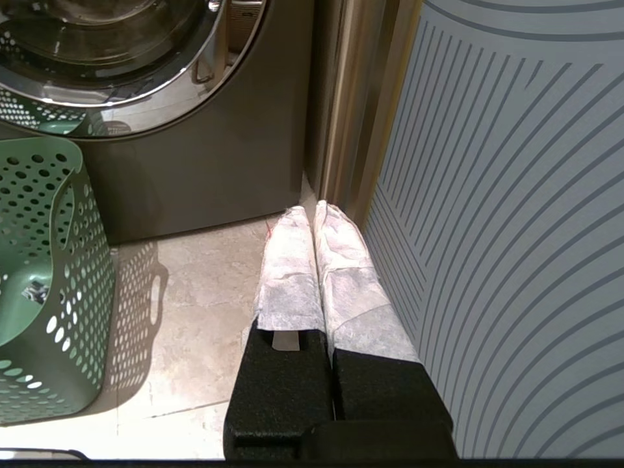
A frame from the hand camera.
- Camera-to-point (x=600, y=411) range? Answer in cm.
- 22 cm
- With point (x=418, y=54) as zero, what's the depth of point (x=124, y=260)? Answer in cm.
- 53 cm
- In the actual world, point (x=510, y=240) is how far from point (x=124, y=260)? Answer in cm.
- 79 cm
- What depth would a depth sensor at the camera report for point (x=389, y=142)? Answer in cm.
- 39 cm
- Which one is closer up, point (x=510, y=240) or point (x=439, y=58)?
- point (x=510, y=240)
- Please report the distance between the lens and point (x=537, y=49). Answer in cm.
- 22 cm
